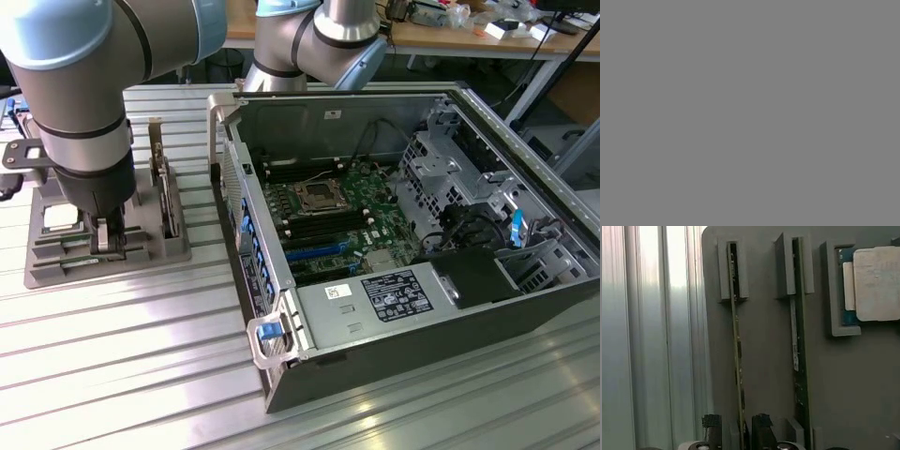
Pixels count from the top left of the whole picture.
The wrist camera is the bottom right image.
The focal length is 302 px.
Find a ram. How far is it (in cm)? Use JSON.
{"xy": [740, 353], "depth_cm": 18.0}
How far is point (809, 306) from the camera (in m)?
0.186
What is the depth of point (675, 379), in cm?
19.4
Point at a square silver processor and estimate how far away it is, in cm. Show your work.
Location: (886, 282)
Opposite edges: (887, 245), (891, 320)
Apparent size = sqrt((891 - 887)^2 + (320 - 245)^2) = 75 px
Real size ≈ 4.3 cm
Depth = focal length * real size / apparent size = 302 * 4.3 / 75 = 17.3 cm
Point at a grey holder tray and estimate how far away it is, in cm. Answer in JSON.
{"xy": [867, 390], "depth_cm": 18.9}
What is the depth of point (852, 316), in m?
0.179
